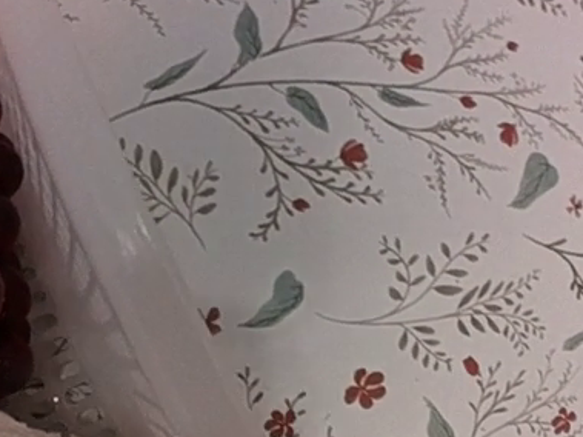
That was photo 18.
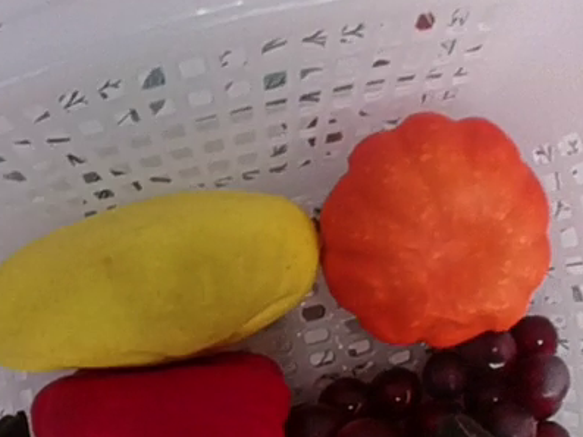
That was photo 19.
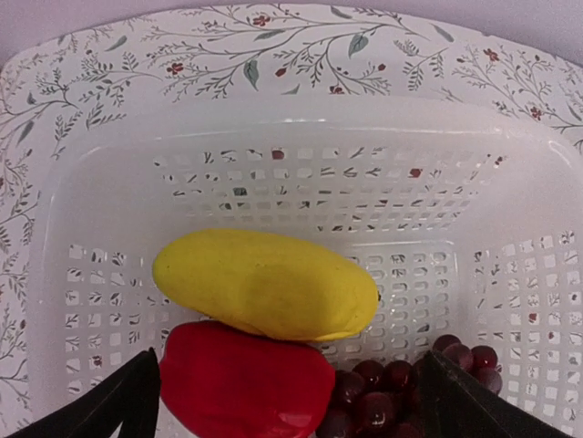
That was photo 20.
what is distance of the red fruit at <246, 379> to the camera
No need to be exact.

~123 mm

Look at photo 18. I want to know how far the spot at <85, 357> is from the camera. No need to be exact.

~177 mm

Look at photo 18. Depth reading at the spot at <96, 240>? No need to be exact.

~183 mm

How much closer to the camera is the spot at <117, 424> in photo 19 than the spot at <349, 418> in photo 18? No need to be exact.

66 mm

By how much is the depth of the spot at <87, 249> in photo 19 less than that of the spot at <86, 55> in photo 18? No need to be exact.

57 mm

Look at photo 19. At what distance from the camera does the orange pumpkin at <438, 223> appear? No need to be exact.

~141 mm

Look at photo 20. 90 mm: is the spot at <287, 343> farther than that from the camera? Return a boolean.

true

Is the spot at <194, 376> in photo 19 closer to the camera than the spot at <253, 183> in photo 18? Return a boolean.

true

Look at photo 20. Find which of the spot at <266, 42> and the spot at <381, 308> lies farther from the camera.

the spot at <266, 42>

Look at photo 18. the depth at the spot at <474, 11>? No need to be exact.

~232 mm

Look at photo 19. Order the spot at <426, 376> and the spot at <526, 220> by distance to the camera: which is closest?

the spot at <526, 220>

